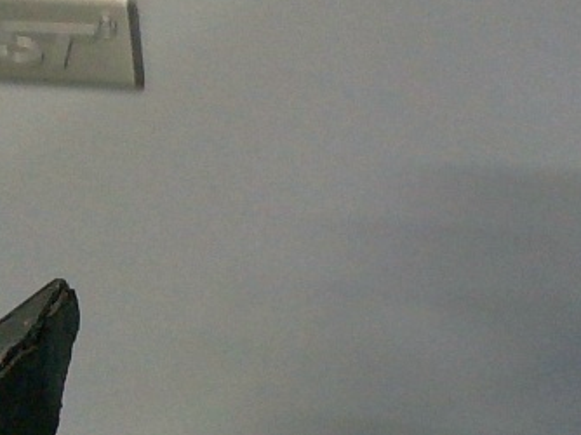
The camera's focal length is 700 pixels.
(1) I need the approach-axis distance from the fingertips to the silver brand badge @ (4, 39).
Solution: 0.126 m
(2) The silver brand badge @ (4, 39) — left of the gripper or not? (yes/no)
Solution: yes
